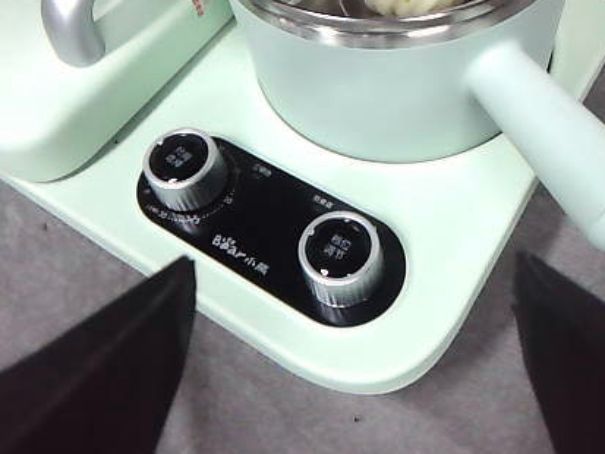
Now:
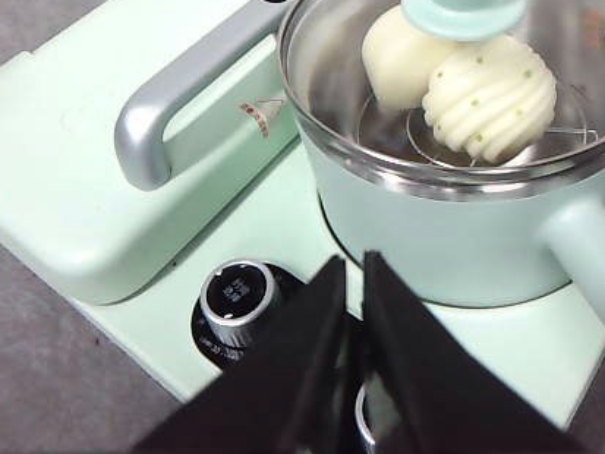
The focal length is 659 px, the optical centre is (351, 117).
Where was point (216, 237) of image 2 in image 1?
[156, 116]
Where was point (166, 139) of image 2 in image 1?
[96, 16]
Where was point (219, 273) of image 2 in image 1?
[160, 142]
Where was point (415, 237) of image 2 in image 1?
[348, 92]
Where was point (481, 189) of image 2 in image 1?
[407, 35]
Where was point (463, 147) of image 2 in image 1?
[392, 9]
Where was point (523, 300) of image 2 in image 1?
[453, 153]
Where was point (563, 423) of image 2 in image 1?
[490, 255]
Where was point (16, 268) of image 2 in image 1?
out of view
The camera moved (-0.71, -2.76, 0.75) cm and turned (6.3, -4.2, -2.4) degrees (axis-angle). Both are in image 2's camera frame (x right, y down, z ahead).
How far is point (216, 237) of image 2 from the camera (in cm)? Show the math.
Match in image 1: (156, 116)
Lens distortion: small
Without the rotation = (156, 116) rotated by (-6.3, 4.2, 2.4) degrees = (205, 181)
Disparity in y = 181 - 237 = -56 px
Pixels from centre = 181 - 117 = 64 px
Depth = (focal length · move down - pixels from centre · move ahead) / disparity = (659 · (-2.76) - 64 · 0.75) / (-56) = (-1818.84 - 48) / (-56) = -1866.84 / (-56) = 33.3 cm
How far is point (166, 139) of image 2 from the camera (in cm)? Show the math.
Match in image 1: (96, 16)
Lens distortion: small
Without the rotation = (96, 16) rotated by (-6.3, 4.2, 2.4) degrees = (155, 82)
Disparity in y = 82 - 139 = -57 px
Pixels from centre = 82 - 117 = -35 px
Depth = (focal length · move down - pixels from centre · move ahead) / disparity = (659 · (-2.76) - (-35) · 0.75) / (-57) = (-1818.84 - (-26.25)) / (-57) = -1792.59 / (-57) = 31.4 cm
